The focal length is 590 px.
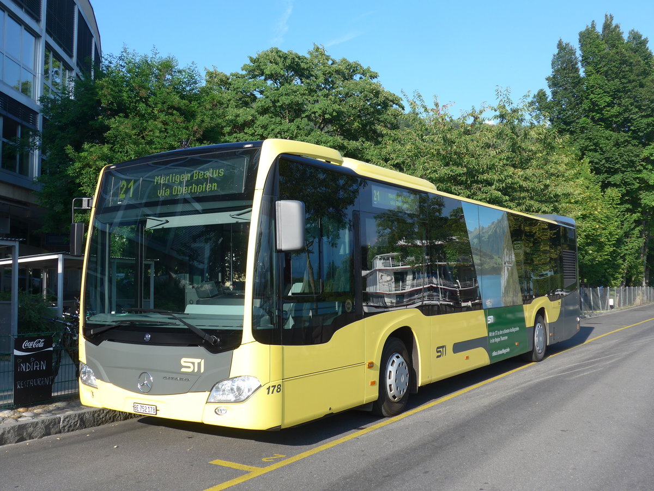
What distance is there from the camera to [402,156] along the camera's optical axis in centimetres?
2138

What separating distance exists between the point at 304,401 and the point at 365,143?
79.9 ft

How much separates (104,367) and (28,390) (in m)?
1.87

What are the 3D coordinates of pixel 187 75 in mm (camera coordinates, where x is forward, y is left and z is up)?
(19359, 4554, 5552)

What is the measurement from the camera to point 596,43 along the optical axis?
46.3 metres

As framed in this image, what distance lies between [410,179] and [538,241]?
5.67m

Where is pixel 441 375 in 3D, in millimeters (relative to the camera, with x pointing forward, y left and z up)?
(8852, -1707, -1935)

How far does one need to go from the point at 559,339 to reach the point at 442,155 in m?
7.58

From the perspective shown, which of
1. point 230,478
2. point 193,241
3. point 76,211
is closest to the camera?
point 230,478

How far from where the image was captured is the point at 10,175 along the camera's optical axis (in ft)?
80.4

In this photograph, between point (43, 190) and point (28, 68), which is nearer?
point (43, 190)

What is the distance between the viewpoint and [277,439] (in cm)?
666

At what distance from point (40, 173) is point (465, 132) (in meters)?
19.1

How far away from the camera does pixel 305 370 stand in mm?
6066

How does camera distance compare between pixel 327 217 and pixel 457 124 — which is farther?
pixel 457 124

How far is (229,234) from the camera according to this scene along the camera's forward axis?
5941mm

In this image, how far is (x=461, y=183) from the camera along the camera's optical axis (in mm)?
20125

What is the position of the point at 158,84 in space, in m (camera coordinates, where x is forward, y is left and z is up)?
(18.67, 5.32, 5.08)

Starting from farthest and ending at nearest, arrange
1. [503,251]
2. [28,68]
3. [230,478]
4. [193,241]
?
[28,68]
[503,251]
[193,241]
[230,478]

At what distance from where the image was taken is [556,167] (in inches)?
862

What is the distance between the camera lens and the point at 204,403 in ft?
18.7

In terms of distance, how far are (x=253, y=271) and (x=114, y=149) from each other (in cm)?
1371
